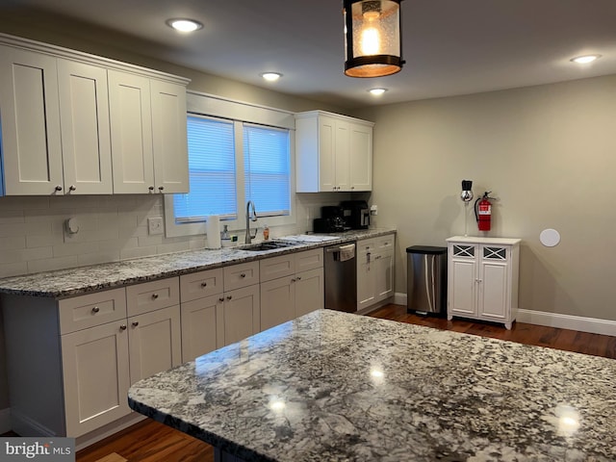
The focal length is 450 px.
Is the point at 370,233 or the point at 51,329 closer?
the point at 51,329

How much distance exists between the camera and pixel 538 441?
909mm

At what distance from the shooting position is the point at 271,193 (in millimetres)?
4633

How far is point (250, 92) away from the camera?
4.31 metres

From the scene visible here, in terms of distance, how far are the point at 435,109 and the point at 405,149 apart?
22.4 inches

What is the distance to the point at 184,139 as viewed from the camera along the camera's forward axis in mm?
3326

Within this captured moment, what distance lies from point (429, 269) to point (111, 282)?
348 centimetres

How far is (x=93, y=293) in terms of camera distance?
2.42 meters

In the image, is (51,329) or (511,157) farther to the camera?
(511,157)

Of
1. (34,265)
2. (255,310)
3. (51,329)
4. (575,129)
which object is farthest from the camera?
(575,129)

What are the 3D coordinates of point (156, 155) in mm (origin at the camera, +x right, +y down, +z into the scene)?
(-1059, -528, 3125)

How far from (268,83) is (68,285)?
267cm

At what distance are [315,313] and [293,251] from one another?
6.40 feet

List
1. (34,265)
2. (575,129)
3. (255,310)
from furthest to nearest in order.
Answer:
1. (575,129)
2. (255,310)
3. (34,265)

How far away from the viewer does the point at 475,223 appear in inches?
196

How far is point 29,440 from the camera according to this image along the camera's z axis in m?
2.45

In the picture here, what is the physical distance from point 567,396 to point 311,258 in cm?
307

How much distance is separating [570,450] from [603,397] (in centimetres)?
31

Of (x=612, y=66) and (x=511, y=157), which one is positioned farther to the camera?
(x=511, y=157)

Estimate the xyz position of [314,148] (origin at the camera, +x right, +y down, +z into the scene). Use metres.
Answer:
(0.07, -0.88, 4.77)

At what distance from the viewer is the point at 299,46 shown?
10.4 feet

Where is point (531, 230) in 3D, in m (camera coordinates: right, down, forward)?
(2.33, -0.01, 4.66)

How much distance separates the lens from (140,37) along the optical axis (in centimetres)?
293
